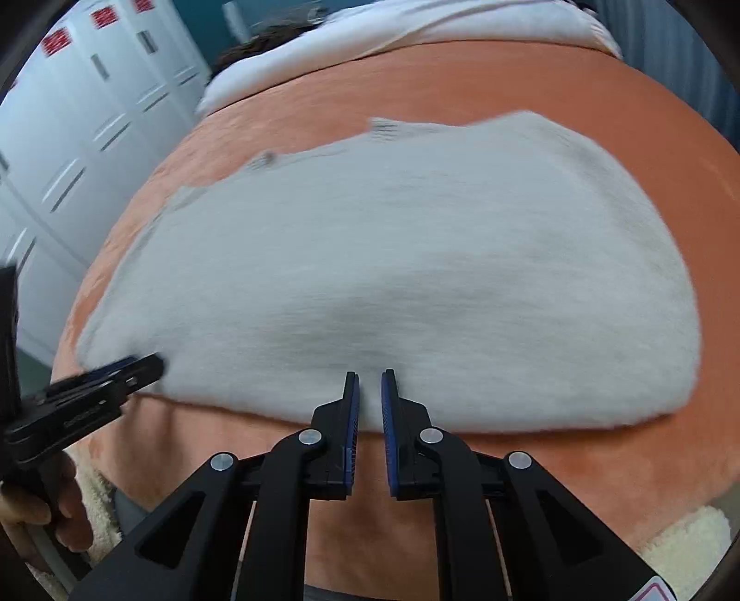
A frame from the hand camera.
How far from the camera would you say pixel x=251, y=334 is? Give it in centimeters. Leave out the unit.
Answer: 15.5
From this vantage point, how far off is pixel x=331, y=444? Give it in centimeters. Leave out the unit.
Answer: 7.7
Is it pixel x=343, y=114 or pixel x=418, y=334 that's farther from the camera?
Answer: pixel x=343, y=114
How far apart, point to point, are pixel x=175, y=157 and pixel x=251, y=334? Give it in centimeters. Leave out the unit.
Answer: 75.1
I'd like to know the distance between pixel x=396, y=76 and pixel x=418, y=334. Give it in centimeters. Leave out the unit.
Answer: 54.4
